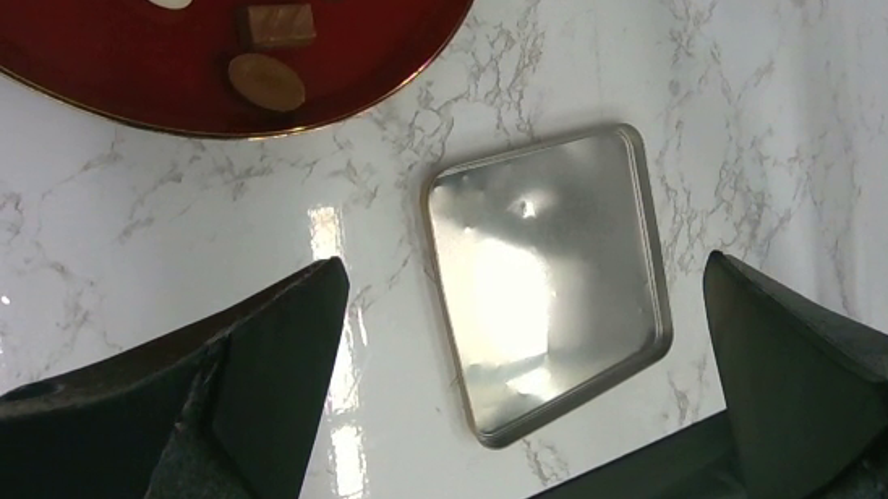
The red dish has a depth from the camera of 29.3 cm.
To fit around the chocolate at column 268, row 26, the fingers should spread 2.1 cm.
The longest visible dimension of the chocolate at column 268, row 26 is 3.5 cm.
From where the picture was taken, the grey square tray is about 43.7 cm away.
